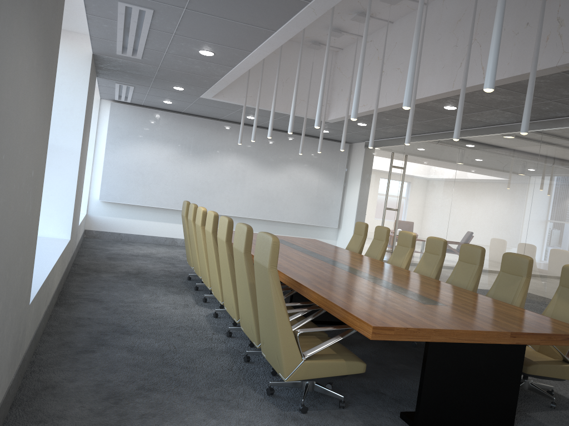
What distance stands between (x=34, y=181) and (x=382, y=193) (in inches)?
395

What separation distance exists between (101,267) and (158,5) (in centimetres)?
530

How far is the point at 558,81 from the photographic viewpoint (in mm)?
5847

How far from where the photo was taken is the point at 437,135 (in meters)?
10.6

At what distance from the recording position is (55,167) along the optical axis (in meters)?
7.52

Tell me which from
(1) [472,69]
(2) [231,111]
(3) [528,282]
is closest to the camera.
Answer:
(3) [528,282]

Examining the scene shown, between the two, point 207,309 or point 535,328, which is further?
point 207,309

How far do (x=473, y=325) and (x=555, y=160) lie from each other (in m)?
4.96

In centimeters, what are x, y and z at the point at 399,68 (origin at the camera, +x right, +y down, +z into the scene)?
(193, -243, 827)

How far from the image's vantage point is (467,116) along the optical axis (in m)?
8.50

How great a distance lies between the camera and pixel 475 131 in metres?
9.47

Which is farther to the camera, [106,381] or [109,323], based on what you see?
[109,323]

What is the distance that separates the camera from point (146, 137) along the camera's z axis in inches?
492

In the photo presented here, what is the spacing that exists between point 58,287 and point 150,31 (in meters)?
3.42

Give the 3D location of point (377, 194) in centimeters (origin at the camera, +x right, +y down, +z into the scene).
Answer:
(240, -47, 1277)

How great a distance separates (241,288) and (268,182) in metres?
8.88

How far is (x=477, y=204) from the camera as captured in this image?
926 cm

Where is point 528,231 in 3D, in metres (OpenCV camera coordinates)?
(3.99, 0.30, 8.07)

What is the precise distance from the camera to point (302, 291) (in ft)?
15.7

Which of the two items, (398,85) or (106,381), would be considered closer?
(106,381)

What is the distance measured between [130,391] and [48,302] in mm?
1982

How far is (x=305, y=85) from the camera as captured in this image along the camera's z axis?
10630 millimetres

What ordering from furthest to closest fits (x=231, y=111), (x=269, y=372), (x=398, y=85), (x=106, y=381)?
(x=231, y=111)
(x=398, y=85)
(x=269, y=372)
(x=106, y=381)
